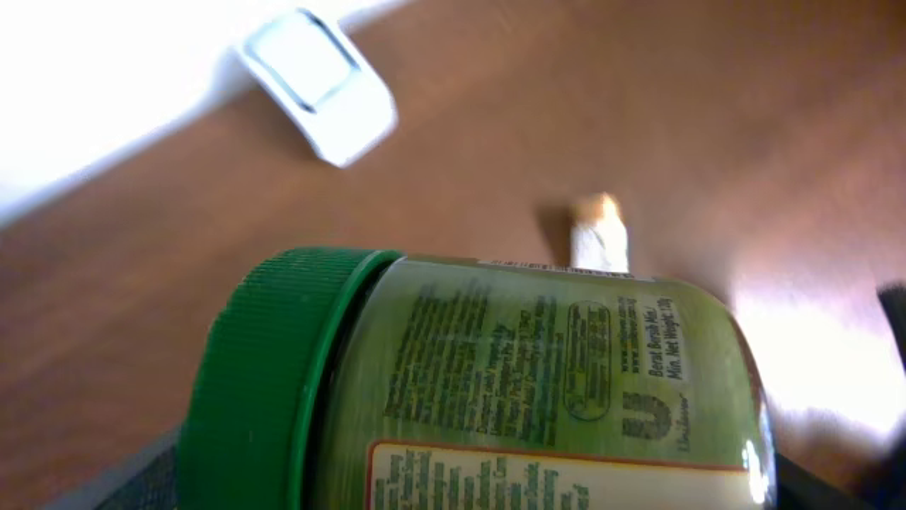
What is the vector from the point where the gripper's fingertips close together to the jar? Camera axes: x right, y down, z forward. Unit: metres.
[0.017, -0.015, -0.028]

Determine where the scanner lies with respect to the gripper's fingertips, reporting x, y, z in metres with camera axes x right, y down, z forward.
[-0.132, -0.199, 0.350]

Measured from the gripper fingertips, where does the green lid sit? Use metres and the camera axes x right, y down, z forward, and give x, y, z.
[-0.026, -0.015, -0.027]

